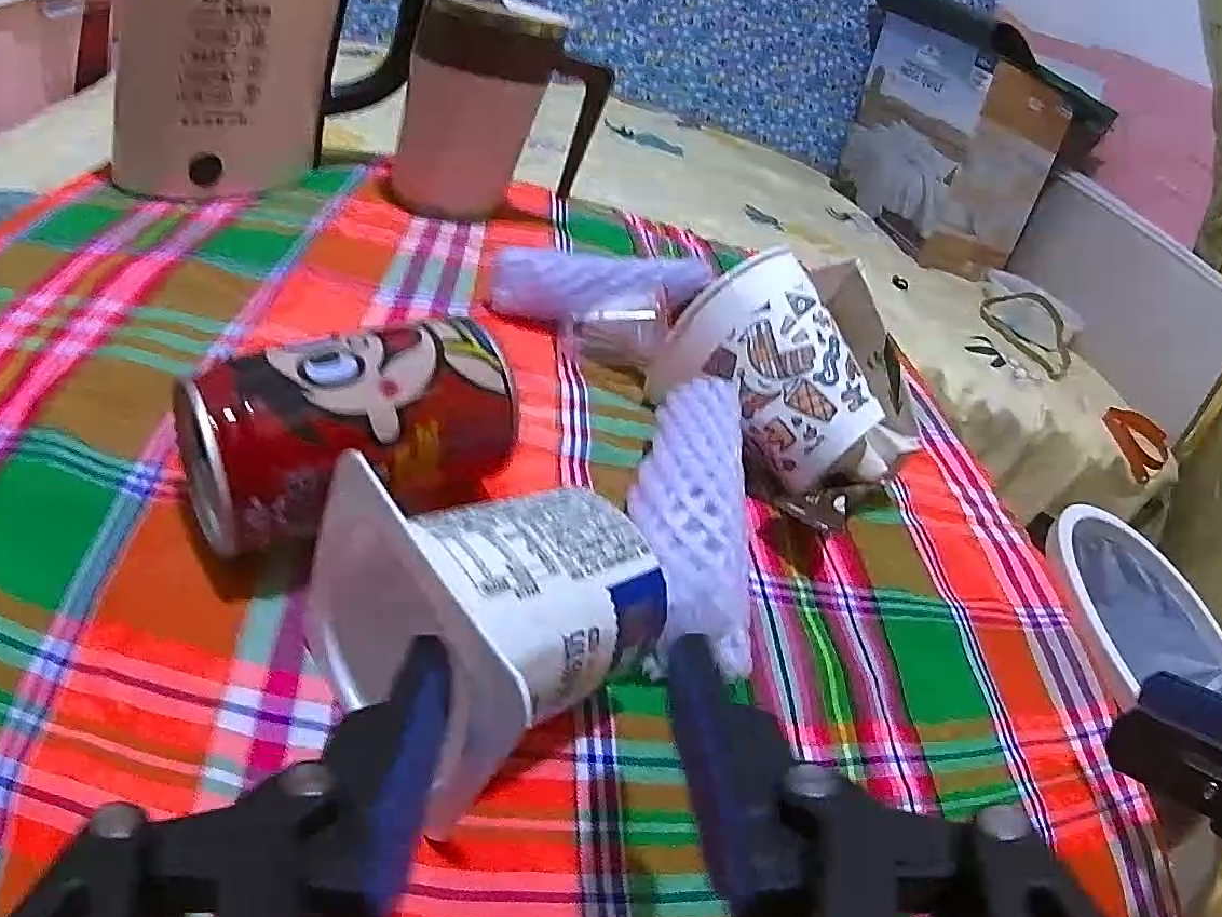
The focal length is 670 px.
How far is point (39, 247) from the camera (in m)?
0.24
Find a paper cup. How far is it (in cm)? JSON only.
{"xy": [543, 593], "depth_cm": 12.0}
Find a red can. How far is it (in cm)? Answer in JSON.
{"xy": [423, 398], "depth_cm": 16.2}
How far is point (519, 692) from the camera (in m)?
0.09
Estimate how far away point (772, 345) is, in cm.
22.8
